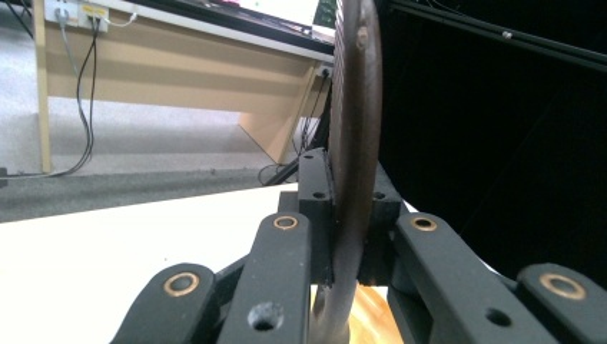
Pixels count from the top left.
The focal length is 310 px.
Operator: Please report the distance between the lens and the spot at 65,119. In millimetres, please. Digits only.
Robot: 1561
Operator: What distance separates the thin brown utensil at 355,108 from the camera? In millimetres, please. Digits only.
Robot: 69
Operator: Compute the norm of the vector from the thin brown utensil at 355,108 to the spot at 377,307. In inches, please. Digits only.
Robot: 6.0
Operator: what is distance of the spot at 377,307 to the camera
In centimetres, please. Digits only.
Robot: 18.3
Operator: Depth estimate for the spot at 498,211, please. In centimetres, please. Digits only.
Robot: 102.9
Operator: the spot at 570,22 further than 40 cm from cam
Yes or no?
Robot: Yes
